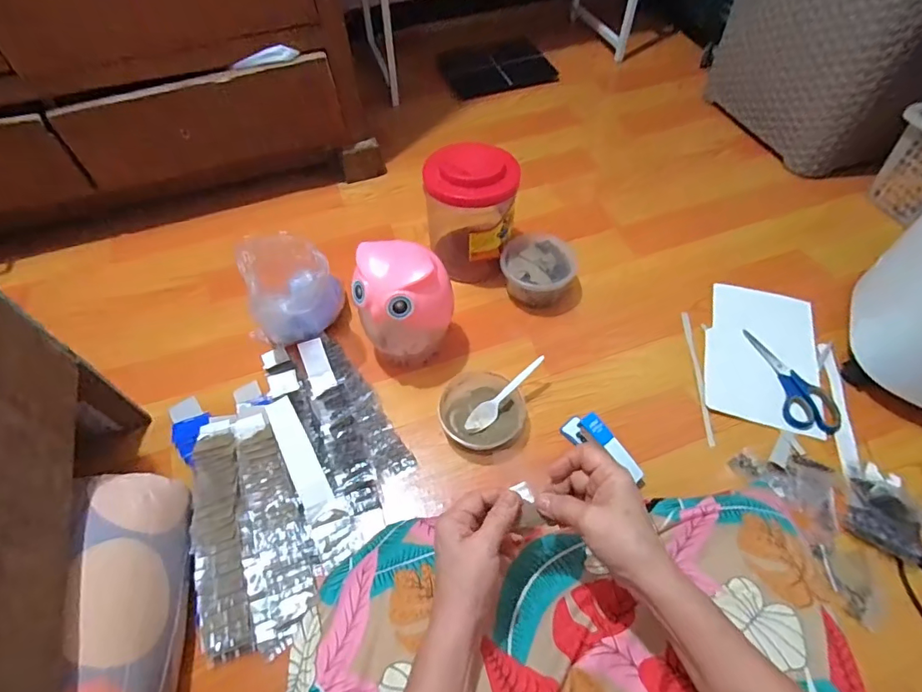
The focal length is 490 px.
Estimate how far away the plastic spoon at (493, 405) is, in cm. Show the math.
Opposite edges: (543, 356), (468, 431)
True size parallel to the image plane ≈ 14.7 cm
Size in pixels = sqrt((543 - 468)^2 + (431 - 356)^2) = 106 px
Depth = focal length * true size / size in pixels = 490 * 14.7 / 106 = 68.0 cm
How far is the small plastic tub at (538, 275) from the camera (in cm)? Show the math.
Opposite edges: (500, 269), (577, 269)
True size parallel to the image plane ≈ 12.6 cm
Size in pixels = 577 - 500 = 77 px
Depth = focal length * true size / size in pixels = 490 * 12.6 / 77 = 80.2 cm
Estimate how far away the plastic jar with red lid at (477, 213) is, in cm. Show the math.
Opposite edges: (473, 141), (473, 284)
True size parallel to the image plane ≈ 22.8 cm
Size in pixels = 284 - 141 = 143 px
Depth = focal length * true size / size in pixels = 490 * 22.8 / 143 = 78.1 cm
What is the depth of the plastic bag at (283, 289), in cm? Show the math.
Opposite edges: (277, 233), (308, 340)
True size parallel to the image plane ≈ 15.6 cm
Size in pixels = sqrt((308 - 277)^2 + (340 - 233)^2) = 111 px
Depth = focal length * true size / size in pixels = 490 * 15.6 / 111 = 68.9 cm
